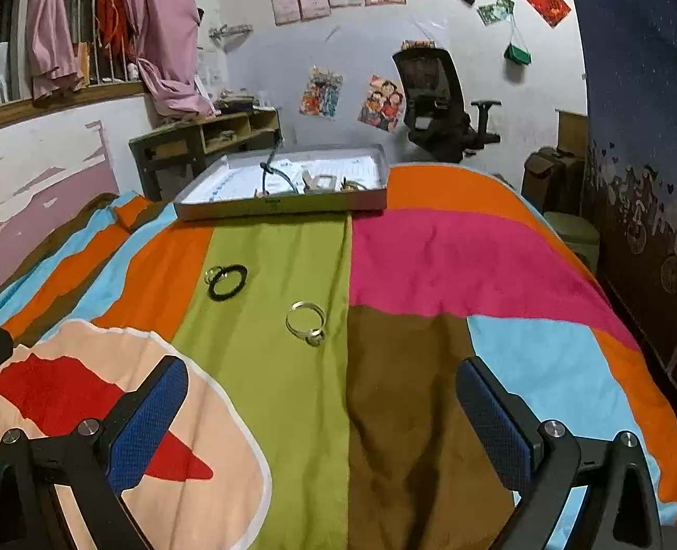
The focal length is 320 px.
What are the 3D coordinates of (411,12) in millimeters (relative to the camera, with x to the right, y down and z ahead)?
(545, -1807, 1608)

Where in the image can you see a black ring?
(227, 282)

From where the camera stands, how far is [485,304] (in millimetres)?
352

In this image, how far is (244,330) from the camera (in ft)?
1.089

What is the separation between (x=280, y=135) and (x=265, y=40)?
2.557 feet

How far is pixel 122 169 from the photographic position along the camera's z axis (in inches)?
44.08

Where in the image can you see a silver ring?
[306, 321]

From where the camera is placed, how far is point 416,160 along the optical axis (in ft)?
7.173

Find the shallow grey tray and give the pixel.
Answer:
(280,206)

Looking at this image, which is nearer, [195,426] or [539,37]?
[195,426]

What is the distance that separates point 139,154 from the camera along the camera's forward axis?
118.0 cm

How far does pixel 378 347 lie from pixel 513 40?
2.474 meters

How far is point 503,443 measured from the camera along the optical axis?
7.1cm

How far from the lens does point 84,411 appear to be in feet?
0.760

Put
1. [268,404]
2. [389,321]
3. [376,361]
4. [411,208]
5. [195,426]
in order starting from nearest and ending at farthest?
[195,426] → [268,404] → [376,361] → [389,321] → [411,208]

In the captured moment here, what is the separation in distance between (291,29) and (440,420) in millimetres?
2465

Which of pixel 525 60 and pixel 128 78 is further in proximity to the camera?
pixel 525 60

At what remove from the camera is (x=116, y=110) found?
1.020 meters

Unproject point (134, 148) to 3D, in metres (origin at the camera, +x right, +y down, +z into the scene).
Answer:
(-0.931, -0.581, 1.160)

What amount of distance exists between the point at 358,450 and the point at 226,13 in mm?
2734

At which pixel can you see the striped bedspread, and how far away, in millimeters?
(420, 271), 391 millimeters
